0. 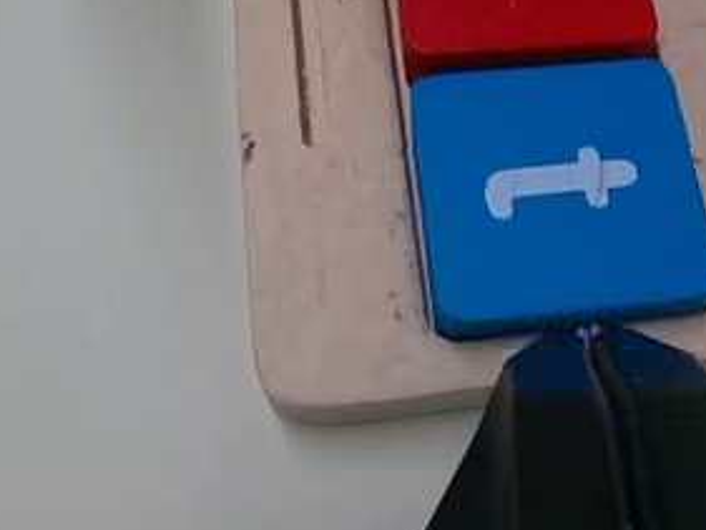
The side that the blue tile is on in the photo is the right.
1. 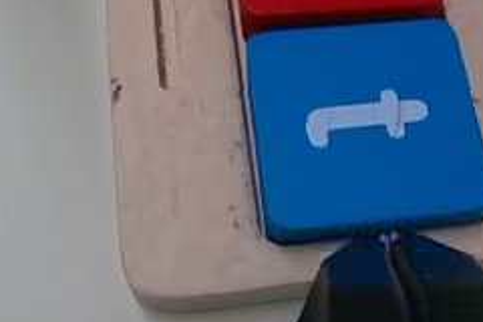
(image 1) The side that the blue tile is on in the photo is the right.
